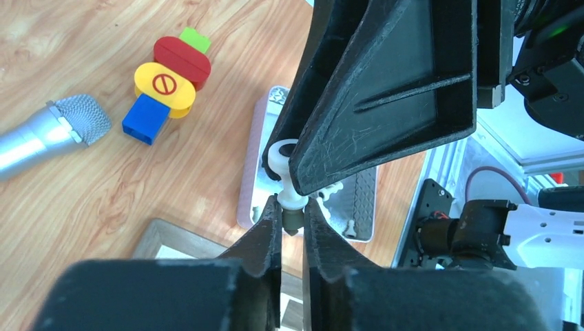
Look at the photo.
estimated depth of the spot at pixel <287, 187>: 120 millimetres.
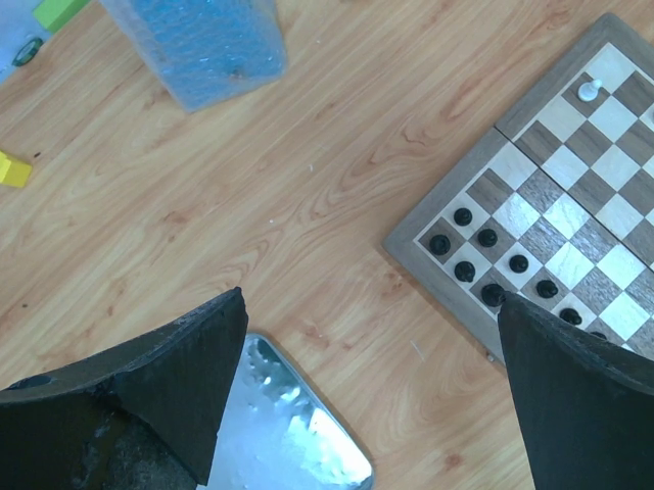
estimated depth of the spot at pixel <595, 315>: 347 millimetres.
